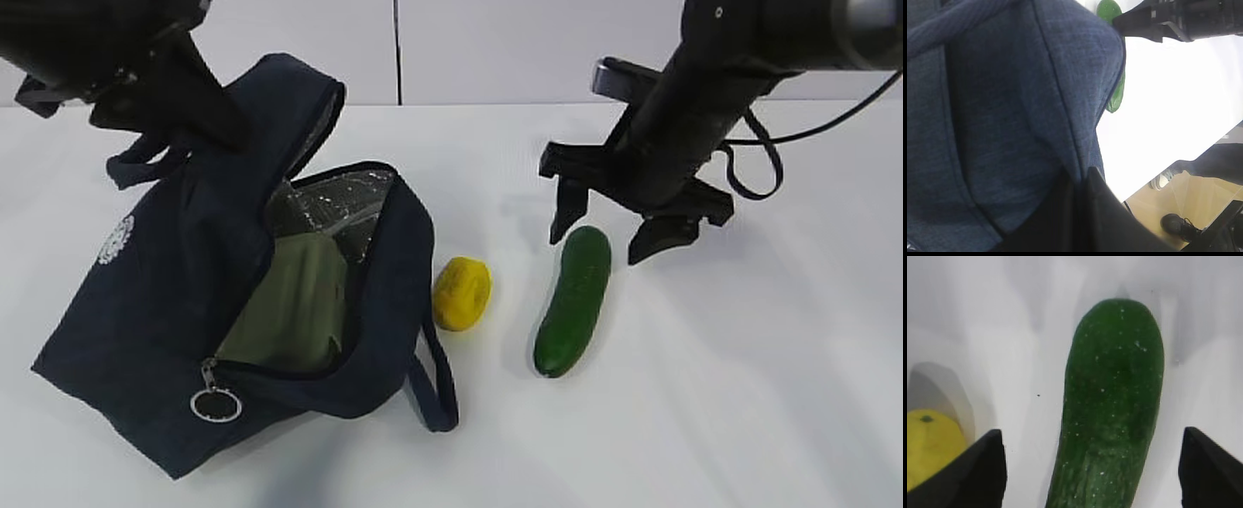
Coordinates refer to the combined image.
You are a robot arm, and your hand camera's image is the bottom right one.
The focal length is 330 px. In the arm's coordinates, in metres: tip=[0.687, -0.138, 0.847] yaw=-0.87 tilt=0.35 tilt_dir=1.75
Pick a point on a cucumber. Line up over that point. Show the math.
Cucumber: at (1109, 434)
Going straight down, the gripper lands at: (1101, 434)
Offset right in the picture ≈ 0.003 m
Offset up in the picture ≈ 0.001 m
Picture right, in the arm's axes = (cos(yaw), sin(yaw)) = (cos(-0.87), sin(-0.87)) = (0.645, -0.764)
Picture up, in the arm's axes = (-sin(yaw), cos(yaw)) = (0.764, 0.645)
Move = offset right * picture right + offset up * picture up = 0.003 * (0.645, -0.764) + 0.001 * (0.764, 0.645) = (0.003, -0.002) m
Target = tip + move = (0.687, -0.138) + (0.003, -0.002) = (0.690, -0.140) m
Length of the move = sqrt(0.003^2 + (-0.002)^2) = 0.004 m
Lined up already (within 0.02 m)? 0.004 < 0.02, so yes
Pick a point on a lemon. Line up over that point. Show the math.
Lemon: at (913, 451)
Going straight down, the gripper lands at: (1101, 434)
Offset right in the picture ≈ -0.097 m
Offset up in the picture ≈ -0.020 m
Picture right, in the arm's axes = (cos(yaw), sin(yaw)) = (cos(-0.87), sin(-0.87)) = (0.645, -0.764)
Picture up, in the arm's axes = (-sin(yaw), cos(yaw)) = (0.764, 0.645)
Move = offset right * picture right + offset up * picture up = -0.097 * (0.645, -0.764) + (-0.020) * (0.764, 0.645) = (-0.078, 0.061) m
Target = tip + move = (0.687, -0.138) + (-0.078, 0.061) = (0.609, -0.077) m
Length of the move = sqrt((-0.078)^2 + 0.061^2) = 0.099 m
Lined up already (within 0.02 m)? 0.099 >= 0.02, so no
